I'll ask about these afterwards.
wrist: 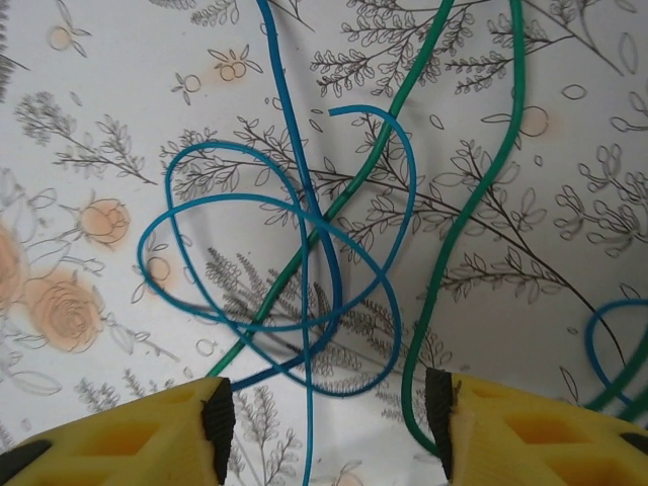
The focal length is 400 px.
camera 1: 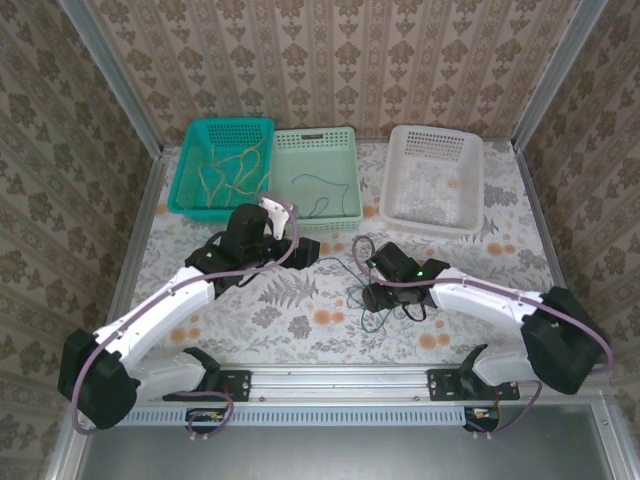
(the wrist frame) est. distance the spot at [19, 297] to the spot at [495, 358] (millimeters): 172
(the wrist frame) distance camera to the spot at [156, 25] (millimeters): 131
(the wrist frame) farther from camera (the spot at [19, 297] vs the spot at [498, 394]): spot at [19, 297]
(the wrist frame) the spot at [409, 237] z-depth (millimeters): 125
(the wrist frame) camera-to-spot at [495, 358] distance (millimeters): 124
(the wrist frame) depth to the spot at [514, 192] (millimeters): 119
